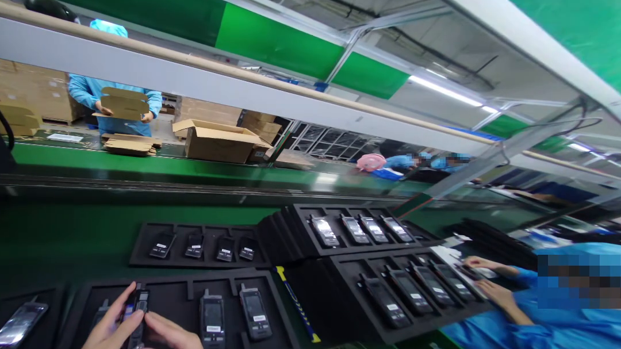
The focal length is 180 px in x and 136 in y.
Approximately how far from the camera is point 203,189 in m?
0.906

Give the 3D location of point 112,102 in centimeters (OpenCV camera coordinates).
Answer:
(-111.1, -62.5, 75.2)

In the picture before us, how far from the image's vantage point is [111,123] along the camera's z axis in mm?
881

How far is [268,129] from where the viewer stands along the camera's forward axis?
3.865 metres

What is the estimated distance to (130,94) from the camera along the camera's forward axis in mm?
801

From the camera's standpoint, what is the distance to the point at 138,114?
891 mm

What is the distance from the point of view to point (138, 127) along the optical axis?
1.075 m

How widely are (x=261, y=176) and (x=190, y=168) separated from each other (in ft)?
2.398

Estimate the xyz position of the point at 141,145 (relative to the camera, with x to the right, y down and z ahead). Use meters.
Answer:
(-1.092, -0.299, 0.951)

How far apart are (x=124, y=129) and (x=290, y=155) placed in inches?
57.24

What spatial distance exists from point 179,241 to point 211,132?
915 millimetres

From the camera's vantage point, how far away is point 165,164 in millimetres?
999

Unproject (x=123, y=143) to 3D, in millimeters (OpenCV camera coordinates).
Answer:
(-1168, -307, 855)

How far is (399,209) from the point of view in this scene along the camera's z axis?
1.034 m

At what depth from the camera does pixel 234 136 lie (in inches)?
46.26
